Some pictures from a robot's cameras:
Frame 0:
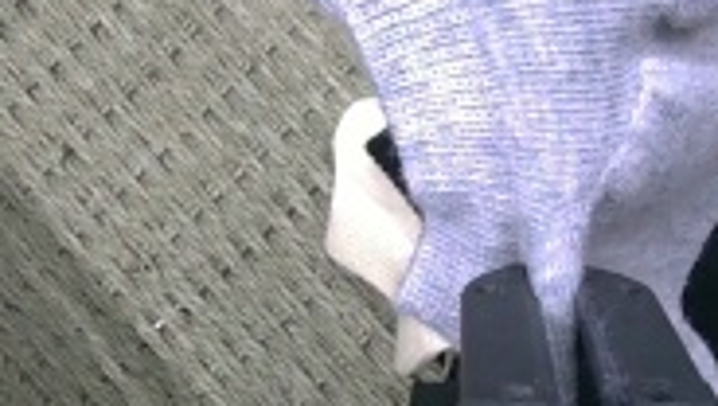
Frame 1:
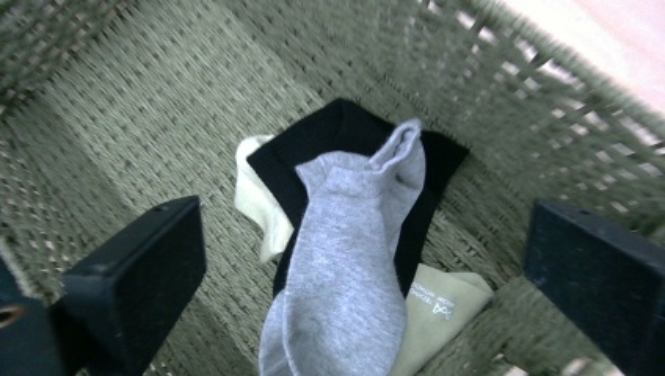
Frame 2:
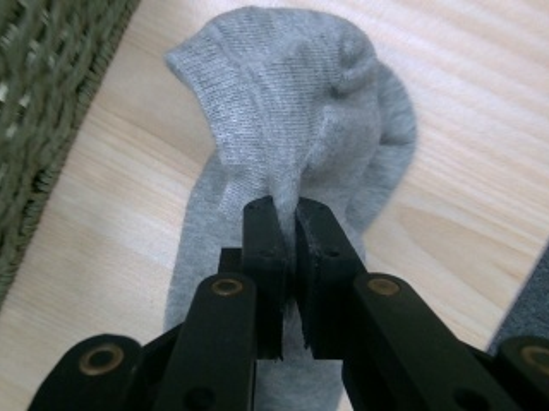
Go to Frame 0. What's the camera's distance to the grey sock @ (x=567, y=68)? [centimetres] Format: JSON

{"value_cm": 10.1}

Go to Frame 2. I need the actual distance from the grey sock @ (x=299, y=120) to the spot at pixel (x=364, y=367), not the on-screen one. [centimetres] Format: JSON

{"value_cm": 6.4}

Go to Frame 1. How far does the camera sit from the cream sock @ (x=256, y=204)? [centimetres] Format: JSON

{"value_cm": 23.4}

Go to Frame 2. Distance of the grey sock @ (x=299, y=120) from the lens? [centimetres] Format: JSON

{"value_cm": 10.4}

